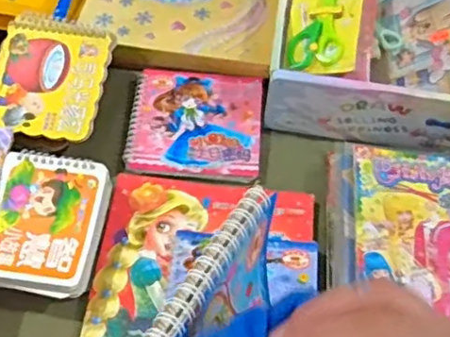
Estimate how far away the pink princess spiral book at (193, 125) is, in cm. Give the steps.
Edge pixels: (129, 125), (262, 125)
Physical size ≈ 15.3 cm
Size in the image = 262 − 129 = 133 px
Focal length ≈ 620 px
Distance from the camera = focal length × physical size ÷ size in the image = 620 × 15.3 ÷ 133 = 71.3 cm
